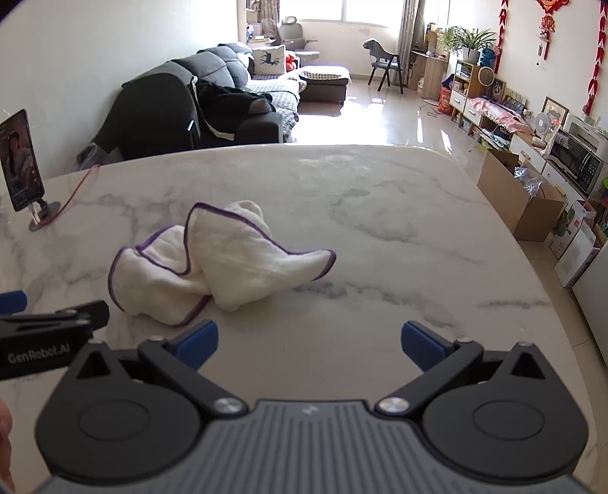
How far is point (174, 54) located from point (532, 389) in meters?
2.24

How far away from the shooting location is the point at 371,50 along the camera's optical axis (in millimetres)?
3199

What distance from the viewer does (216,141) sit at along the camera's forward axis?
1.04 meters

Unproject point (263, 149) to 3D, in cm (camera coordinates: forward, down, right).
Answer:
(44.8, -17.7, -8.3)

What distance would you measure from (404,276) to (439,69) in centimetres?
421.4

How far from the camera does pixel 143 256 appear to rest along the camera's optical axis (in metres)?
0.22

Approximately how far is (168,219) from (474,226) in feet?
1.28

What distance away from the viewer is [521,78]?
173.1 centimetres

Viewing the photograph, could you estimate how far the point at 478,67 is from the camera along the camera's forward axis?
6.954 feet

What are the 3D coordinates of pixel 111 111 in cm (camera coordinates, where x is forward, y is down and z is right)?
(84.8, -60.1, -84.1)

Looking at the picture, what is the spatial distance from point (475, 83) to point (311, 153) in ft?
9.80

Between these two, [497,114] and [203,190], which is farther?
[497,114]

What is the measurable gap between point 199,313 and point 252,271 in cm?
6.5

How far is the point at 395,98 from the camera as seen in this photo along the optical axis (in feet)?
10.82

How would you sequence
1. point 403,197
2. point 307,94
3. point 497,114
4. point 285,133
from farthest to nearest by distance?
1. point 307,94
2. point 497,114
3. point 285,133
4. point 403,197

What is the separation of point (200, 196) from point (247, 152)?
0.434 ft

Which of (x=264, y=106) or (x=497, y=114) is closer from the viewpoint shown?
(x=264, y=106)

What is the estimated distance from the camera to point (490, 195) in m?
1.59

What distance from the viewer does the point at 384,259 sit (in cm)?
28.2

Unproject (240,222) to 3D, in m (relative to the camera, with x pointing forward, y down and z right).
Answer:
(0.254, -0.030, -0.067)

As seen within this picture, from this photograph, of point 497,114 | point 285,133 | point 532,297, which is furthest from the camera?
point 497,114

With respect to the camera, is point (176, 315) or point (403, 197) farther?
point (403, 197)

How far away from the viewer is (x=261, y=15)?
10.387ft
